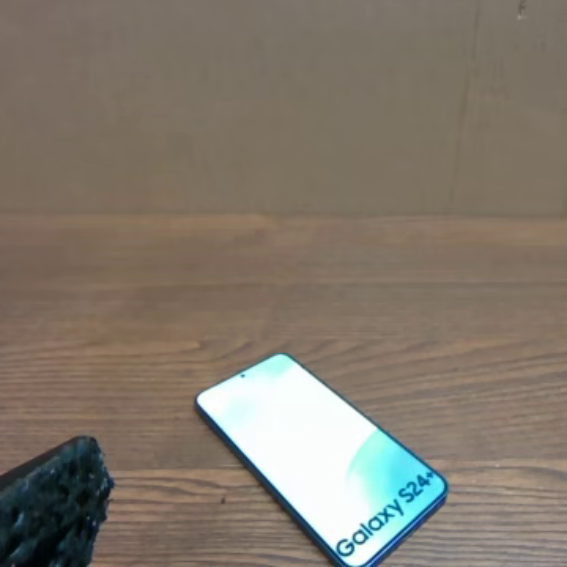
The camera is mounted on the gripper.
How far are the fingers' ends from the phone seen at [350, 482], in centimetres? Around 19.6 centimetres to the phone seen at [350, 482].
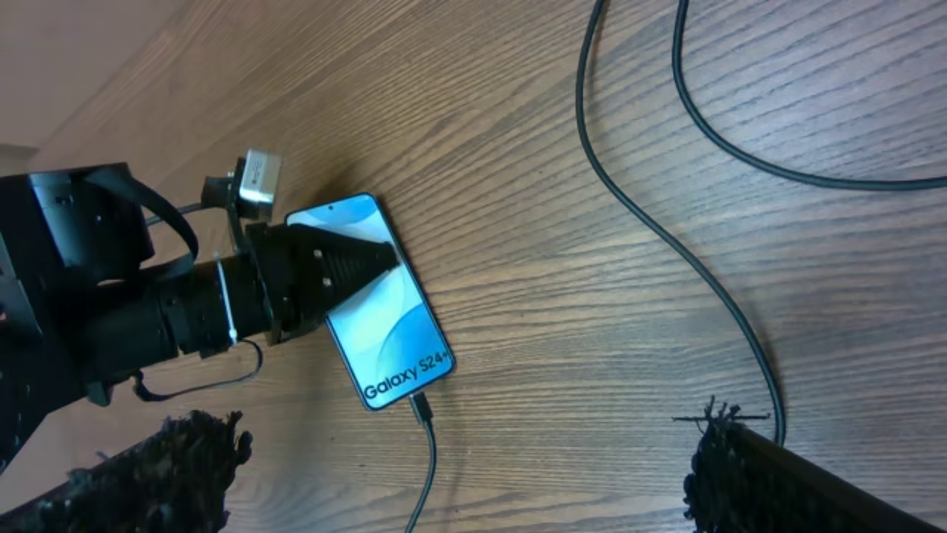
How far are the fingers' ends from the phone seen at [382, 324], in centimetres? Around 28.0 centimetres to the phone seen at [382, 324].
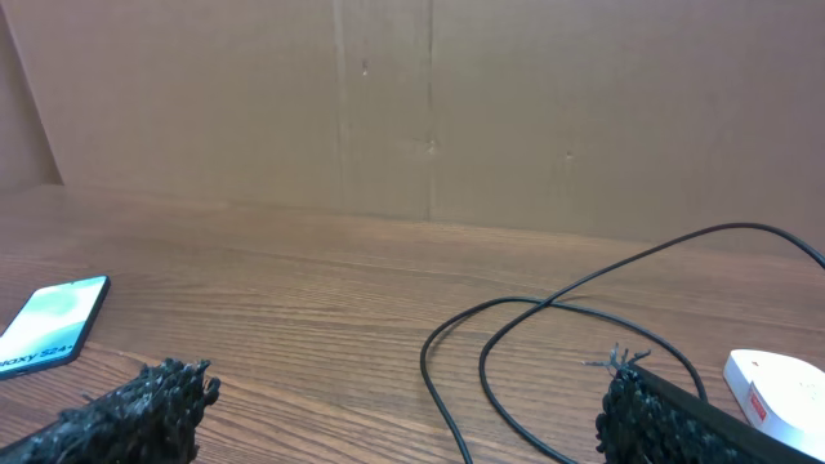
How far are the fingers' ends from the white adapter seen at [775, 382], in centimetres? Around 34.9 centimetres to the white adapter seen at [775, 382].
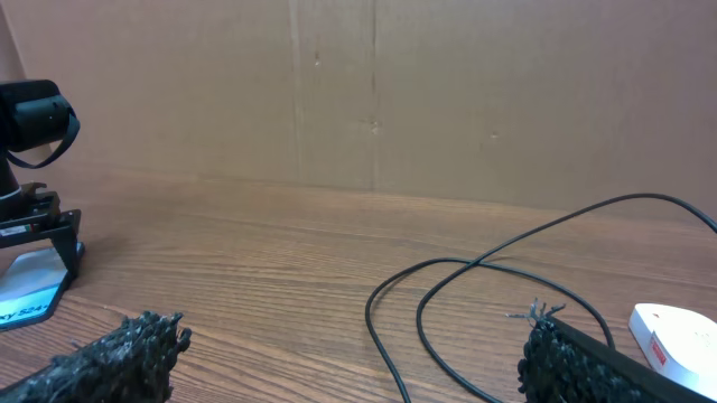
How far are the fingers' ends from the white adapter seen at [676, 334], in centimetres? Around 34.7 centimetres to the white adapter seen at [676, 334].
